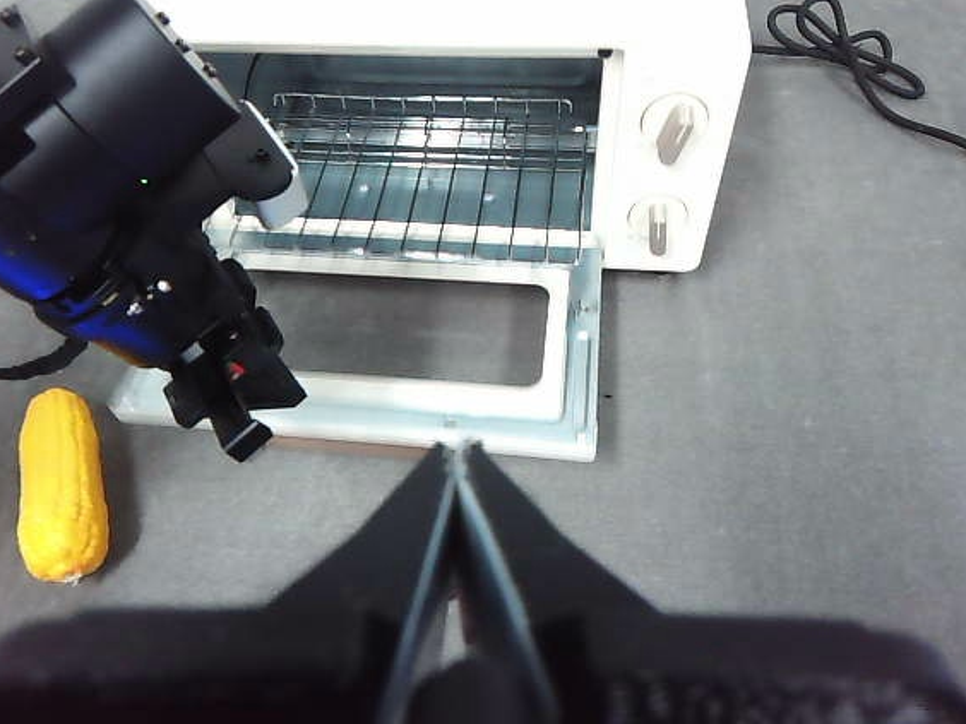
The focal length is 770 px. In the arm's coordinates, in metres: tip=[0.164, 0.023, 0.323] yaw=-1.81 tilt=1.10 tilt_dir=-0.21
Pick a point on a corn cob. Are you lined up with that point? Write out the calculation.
Corn cob: pixel (64, 485)
Where the gripper would land if it went straight down: below the image
Error right in the image ≈ -0.234 m
Error up in the image ≈ 0.155 m
Image right, in the arm's axes = (cos(yaw), sin(yaw)) = (cos(-1.81), sin(-1.81)) = (-0.237, -0.972)
Image up, in the arm's axes = (-sin(yaw), cos(yaw)) = (0.972, -0.237)
Move = error right × image right + error up × image up = -0.234 × (-0.237, -0.972) + 0.155 × (0.972, -0.237) = (0.206, 0.191) m
New position = tip + move = (0.164, 0.023) + (0.206, 0.191) = (0.370, 0.214) m
Length of the move = √(0.206² + 0.191²) = 0.281 m
Lined up (within 0.02 m)? 0.281 ≥ 0.02, so no
